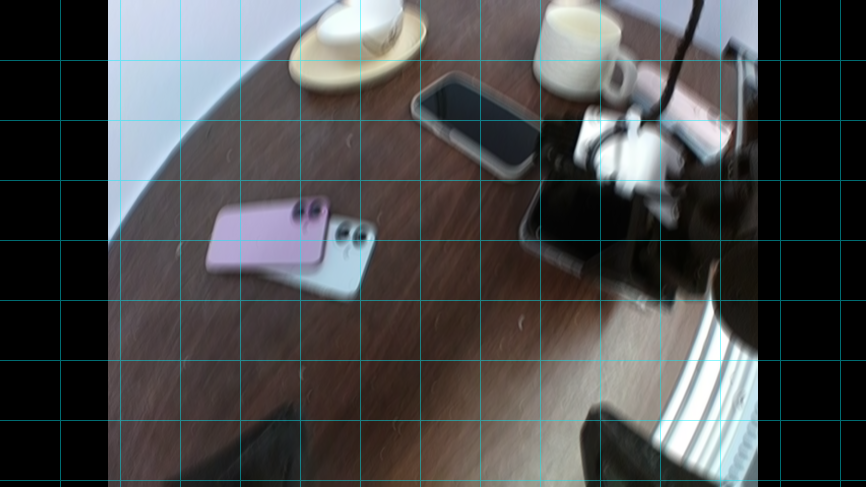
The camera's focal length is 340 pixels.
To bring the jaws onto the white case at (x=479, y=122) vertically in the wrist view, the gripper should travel 2.9 inches up.
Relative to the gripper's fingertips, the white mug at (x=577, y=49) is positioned 5.5 inches right, 6.4 inches up and 11.8 inches forward.
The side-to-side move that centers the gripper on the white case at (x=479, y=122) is 1.4 inches right.
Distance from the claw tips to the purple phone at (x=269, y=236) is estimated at 11.3 inches.
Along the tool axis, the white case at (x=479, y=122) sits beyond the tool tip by 12.0 inches.
